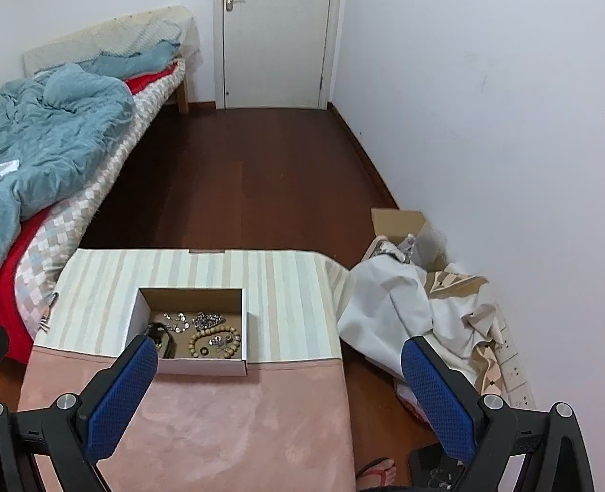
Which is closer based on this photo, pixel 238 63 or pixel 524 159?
pixel 524 159

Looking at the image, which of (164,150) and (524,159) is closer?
(524,159)

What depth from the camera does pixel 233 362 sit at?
1.198ft

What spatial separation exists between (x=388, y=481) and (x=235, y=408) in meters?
0.584

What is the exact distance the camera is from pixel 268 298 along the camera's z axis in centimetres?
52.0

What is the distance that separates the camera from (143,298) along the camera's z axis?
0.435 metres

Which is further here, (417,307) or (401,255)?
(401,255)

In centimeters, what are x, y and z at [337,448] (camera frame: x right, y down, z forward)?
(5.7, 29.1, 35.2)

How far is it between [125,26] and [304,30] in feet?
4.484

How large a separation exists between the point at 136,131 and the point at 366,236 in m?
1.116

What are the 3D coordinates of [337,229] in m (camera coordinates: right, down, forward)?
(0.162, -0.077, 1.343)

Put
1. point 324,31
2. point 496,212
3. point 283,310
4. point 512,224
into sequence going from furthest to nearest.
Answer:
point 324,31 → point 496,212 → point 512,224 → point 283,310

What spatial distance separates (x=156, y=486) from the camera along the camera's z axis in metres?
0.270

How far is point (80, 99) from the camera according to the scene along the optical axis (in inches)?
37.05

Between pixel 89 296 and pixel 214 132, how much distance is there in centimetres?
172.0

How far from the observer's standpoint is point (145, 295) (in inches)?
16.97

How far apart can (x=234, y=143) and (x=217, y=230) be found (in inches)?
32.53

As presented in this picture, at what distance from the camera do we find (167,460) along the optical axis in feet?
0.990

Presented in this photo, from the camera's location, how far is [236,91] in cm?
214.0

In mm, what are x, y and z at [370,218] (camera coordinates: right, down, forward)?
(335, -138, 1426)

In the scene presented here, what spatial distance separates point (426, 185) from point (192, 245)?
0.993m

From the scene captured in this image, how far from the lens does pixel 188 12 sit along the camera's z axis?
1522 mm

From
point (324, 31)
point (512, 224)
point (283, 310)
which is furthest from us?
point (324, 31)
